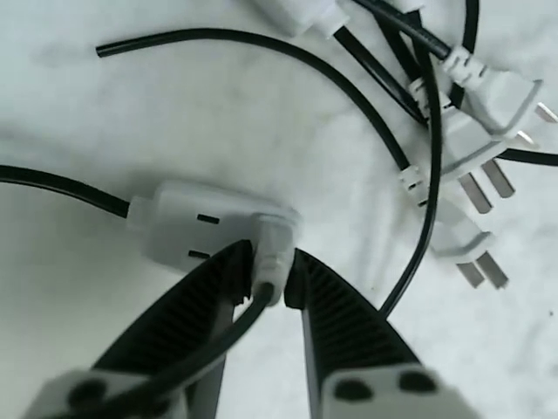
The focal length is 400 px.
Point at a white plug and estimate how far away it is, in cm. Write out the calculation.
Position in the image: (295, 17)
Opposite edges: (271, 19), (349, 19)
Apparent size = 349 - 271 = 78 px
Physical size ≈ 2.5 cm
Depth = focal length · physical size / apparent size = 400 · 2.5 / 78 = 12.8 cm
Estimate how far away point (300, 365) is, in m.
0.143
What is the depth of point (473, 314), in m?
0.147
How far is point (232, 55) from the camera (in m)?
0.127
